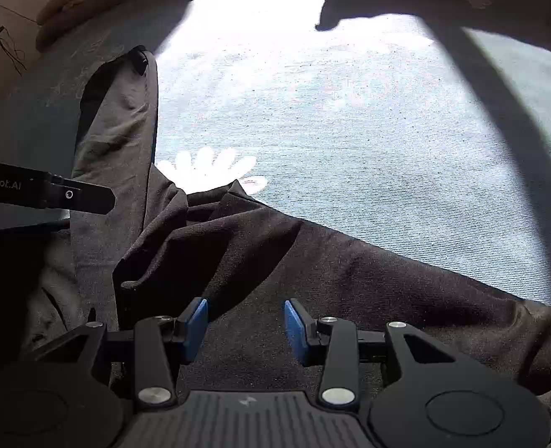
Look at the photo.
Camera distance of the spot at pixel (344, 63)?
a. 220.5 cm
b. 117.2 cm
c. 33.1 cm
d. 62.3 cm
c.

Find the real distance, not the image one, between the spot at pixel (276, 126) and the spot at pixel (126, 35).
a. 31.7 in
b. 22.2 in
b.

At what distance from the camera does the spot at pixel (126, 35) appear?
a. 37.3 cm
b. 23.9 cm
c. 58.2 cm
c.

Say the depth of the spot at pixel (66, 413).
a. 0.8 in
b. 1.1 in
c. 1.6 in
c.

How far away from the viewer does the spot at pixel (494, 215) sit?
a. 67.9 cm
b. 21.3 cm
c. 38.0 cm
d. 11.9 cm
b.

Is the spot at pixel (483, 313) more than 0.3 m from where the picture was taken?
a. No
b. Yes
a.

